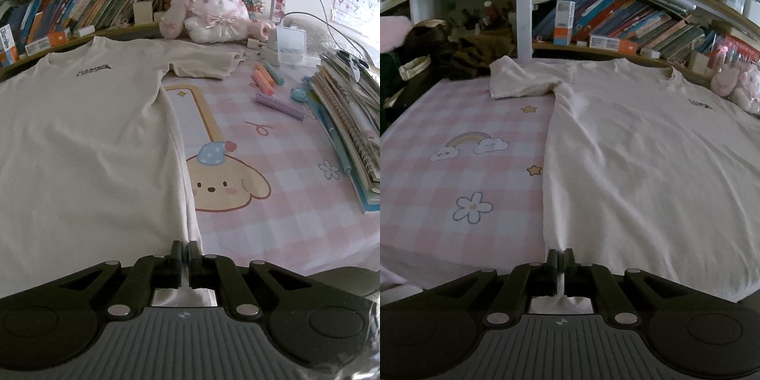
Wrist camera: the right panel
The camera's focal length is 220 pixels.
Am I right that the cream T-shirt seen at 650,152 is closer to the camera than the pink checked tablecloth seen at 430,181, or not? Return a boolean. False
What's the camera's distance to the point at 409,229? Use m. 0.166 m.
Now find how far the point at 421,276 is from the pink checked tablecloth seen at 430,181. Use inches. 4.3 in.
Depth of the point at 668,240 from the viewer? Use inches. 7.2 in.
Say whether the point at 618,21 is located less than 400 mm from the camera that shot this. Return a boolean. False
